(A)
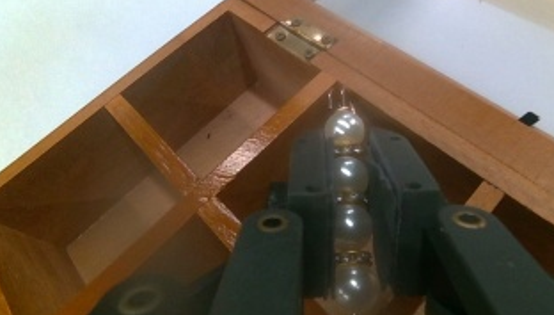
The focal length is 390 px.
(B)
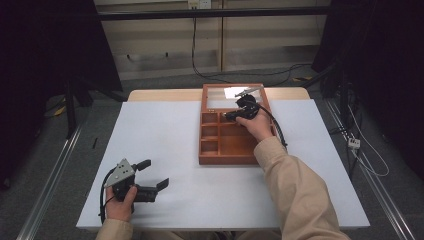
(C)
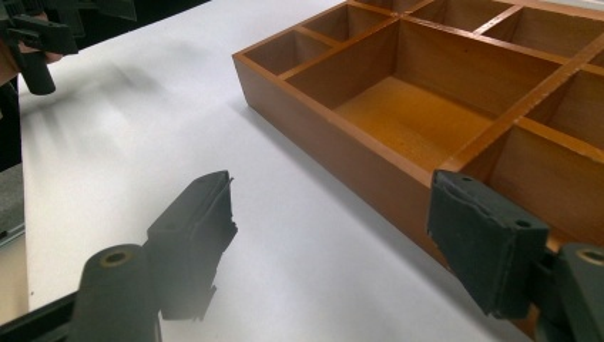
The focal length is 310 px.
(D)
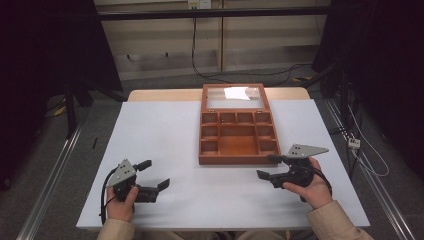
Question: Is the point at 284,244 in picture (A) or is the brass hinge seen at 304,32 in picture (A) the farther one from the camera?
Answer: the brass hinge seen at 304,32 in picture (A)

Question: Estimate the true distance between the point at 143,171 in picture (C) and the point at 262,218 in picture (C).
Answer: 0.120 meters

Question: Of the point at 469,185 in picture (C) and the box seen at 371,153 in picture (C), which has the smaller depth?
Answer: the point at 469,185 in picture (C)

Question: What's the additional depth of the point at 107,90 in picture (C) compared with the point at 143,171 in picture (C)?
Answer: 0.108 meters

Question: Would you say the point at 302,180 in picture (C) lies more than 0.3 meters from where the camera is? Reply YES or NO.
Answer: NO

